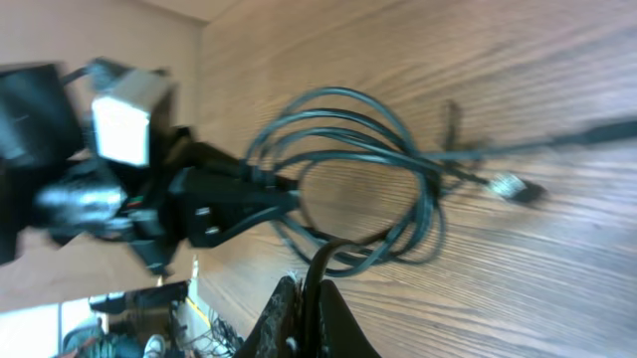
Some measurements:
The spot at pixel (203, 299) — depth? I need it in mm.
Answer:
947 mm
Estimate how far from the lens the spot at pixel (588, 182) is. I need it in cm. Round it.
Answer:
28 cm
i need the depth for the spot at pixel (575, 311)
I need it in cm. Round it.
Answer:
28 cm
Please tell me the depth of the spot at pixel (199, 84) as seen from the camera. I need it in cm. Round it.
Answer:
96 cm
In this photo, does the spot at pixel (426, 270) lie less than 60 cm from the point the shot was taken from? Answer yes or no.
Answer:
Yes
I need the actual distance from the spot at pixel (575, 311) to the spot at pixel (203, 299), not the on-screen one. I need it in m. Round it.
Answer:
0.90 m
